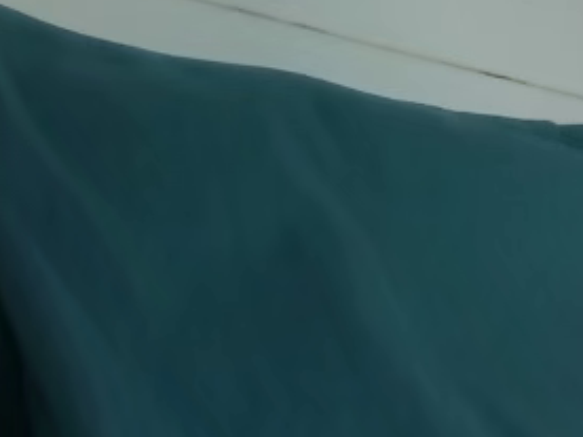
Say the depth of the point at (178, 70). Close to 0.38 meters.
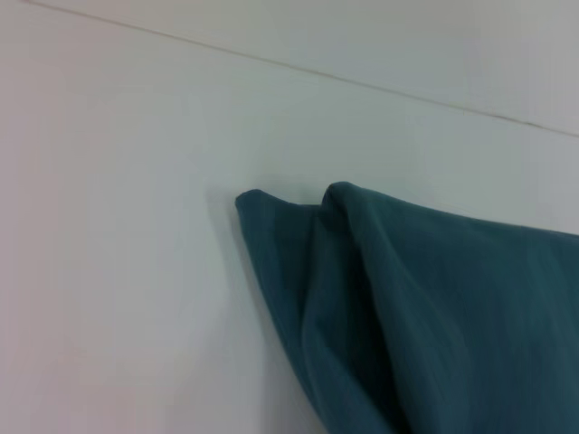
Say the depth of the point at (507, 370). Close to 0.25 meters.
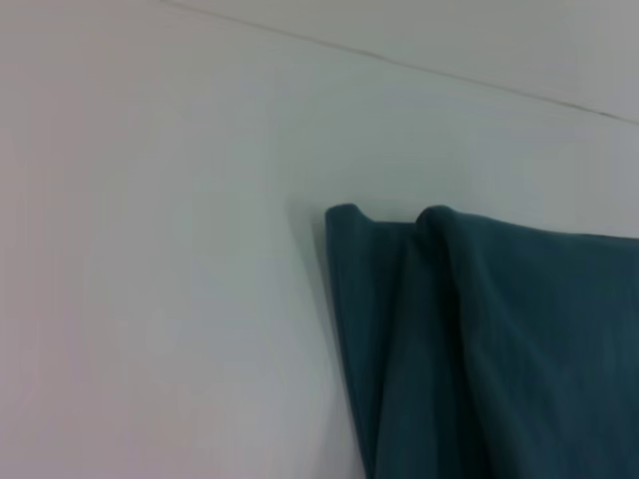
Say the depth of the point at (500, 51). Close to 0.40 meters.
